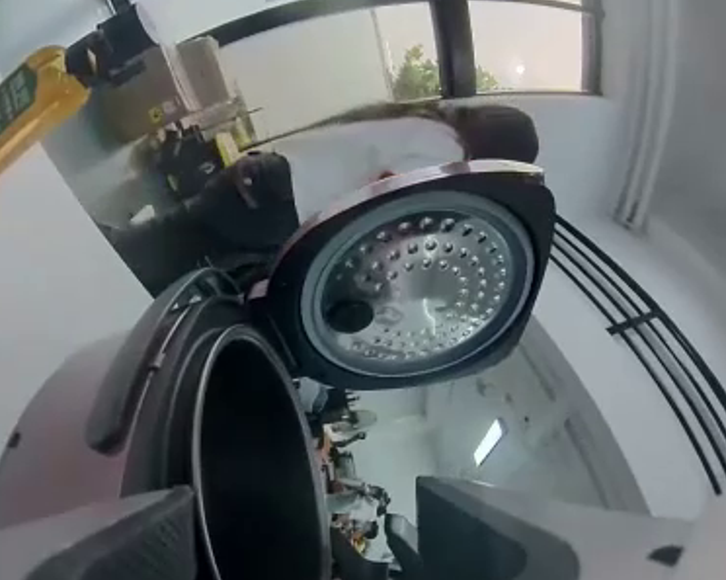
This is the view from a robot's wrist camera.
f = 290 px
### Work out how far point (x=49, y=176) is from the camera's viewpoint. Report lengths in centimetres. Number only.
21.2

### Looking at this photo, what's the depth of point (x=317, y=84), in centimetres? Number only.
228.3

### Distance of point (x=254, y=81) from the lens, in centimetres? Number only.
212.3

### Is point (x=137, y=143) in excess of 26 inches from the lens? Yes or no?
Yes

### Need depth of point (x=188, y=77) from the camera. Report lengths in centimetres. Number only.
157.7

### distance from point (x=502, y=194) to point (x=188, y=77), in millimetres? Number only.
2290

